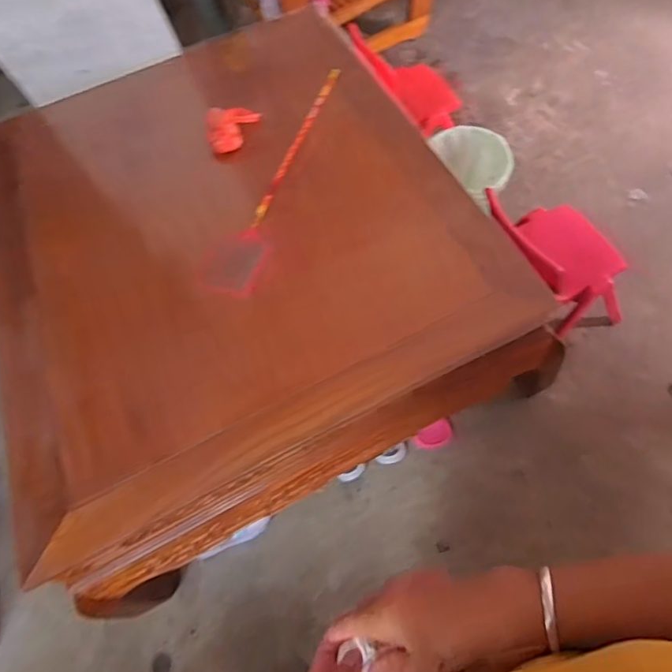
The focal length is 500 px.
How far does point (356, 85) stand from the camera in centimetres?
133.7

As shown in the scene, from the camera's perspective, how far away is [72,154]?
1.37 metres

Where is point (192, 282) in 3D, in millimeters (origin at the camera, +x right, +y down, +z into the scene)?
(-302, -123, 1117)

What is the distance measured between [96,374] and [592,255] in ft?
3.98

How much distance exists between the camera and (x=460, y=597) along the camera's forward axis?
0.39 m

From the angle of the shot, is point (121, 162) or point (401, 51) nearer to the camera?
point (121, 162)

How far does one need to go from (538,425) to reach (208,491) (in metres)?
0.86

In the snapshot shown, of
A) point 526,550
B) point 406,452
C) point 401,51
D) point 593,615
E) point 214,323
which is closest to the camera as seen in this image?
point 593,615

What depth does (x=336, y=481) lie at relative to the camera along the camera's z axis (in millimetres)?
1351

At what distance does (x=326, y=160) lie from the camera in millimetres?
1232

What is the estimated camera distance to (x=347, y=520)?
1.31 meters

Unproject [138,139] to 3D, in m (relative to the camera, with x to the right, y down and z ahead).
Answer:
(-0.542, -0.559, 1.418)

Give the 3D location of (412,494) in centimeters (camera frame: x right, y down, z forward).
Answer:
(20.5, 39.5, 131.4)

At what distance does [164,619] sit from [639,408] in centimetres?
131.9

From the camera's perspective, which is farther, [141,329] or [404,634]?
[141,329]

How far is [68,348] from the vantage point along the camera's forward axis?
1.10 metres

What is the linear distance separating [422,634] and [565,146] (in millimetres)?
1829

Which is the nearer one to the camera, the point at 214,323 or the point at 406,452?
the point at 214,323

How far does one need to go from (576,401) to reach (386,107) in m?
0.96

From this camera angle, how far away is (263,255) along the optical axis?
1121 mm

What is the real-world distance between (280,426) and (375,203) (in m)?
0.55

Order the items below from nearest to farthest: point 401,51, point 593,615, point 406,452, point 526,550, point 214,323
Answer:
point 593,615 → point 214,323 → point 526,550 → point 406,452 → point 401,51

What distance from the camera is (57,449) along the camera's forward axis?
994 millimetres
